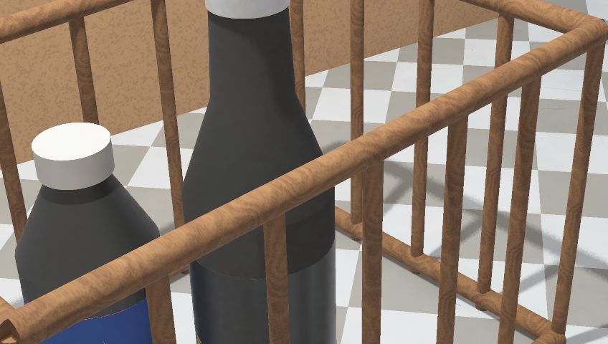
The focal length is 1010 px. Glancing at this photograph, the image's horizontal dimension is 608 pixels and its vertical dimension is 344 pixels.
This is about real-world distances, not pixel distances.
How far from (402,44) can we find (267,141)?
49.7cm

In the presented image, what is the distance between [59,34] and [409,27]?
0.304 metres

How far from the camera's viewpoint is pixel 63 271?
38.9 centimetres

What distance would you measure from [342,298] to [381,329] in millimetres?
33

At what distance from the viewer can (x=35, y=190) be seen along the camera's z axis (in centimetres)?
66.1

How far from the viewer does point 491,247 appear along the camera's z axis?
52.2cm

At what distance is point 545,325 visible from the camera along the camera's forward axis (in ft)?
1.684

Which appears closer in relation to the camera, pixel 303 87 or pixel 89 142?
pixel 89 142

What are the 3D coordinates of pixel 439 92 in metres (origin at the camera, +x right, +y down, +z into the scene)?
(0.104, -0.061, 0.770)

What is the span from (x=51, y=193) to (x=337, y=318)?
203 mm

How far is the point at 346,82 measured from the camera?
789 millimetres

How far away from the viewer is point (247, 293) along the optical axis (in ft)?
1.266

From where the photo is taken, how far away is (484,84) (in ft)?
1.233

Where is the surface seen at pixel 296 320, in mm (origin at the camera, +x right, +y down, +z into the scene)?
(-3, 58, 397)

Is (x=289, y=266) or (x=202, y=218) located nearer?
(x=202, y=218)

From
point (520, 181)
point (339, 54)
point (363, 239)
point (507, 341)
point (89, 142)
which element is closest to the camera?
point (363, 239)

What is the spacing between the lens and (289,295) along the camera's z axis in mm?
389
